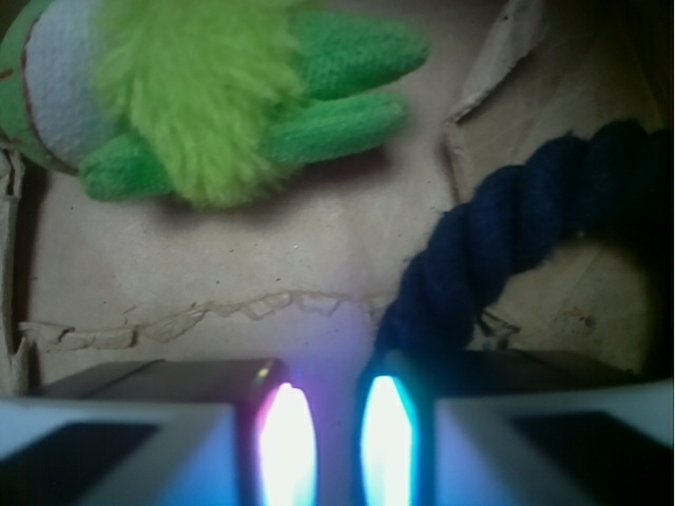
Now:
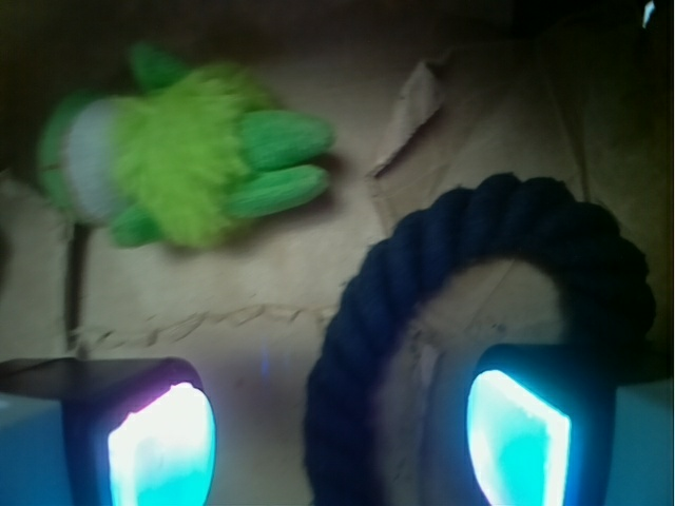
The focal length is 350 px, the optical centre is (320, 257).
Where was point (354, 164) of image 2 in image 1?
[417, 114]
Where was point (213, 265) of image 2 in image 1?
[222, 237]
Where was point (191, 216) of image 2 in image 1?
[213, 151]
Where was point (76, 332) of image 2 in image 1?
[24, 327]
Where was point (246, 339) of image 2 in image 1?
[268, 340]
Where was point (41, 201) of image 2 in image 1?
out of view
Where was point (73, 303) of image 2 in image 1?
[17, 286]
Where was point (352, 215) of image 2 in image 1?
[412, 178]
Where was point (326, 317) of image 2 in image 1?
[376, 308]
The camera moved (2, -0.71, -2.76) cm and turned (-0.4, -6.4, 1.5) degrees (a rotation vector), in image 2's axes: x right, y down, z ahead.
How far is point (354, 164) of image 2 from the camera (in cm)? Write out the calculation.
Same point in image 1: (417, 114)
Lens distortion: small
Without the rotation = (417, 114) rotated by (0.4, 6.4, -1.5) degrees = (457, 103)
Parallax in x = 457 - 354 = 103 px
Pixels from centre = 457 - 320 = 137 px
Depth = (focal length · move right - pixels from centre · move ahead) / parallax = (350 · 2 - 137 · (-2.76)) / 103 = (700 - (-378.12)) / 103 = 1078.12 / 103 = 10.5 cm
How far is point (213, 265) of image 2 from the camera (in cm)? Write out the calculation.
Same point in image 1: (222, 237)
Lens distortion: small
Without the rotation = (222, 237) rotated by (0.4, 6.4, -1.5) degrees = (263, 237)
Parallax in x = 263 - 213 = 50 px
Pixels from centre = 263 - 320 = -57 px
Depth = (focal length · move right - pixels from centre · move ahead) / parallax = (350 · 2 - (-57) · (-2.76)) / 50 = (700 - 157.32) / 50 = 542.68 / 50 = 10.9 cm
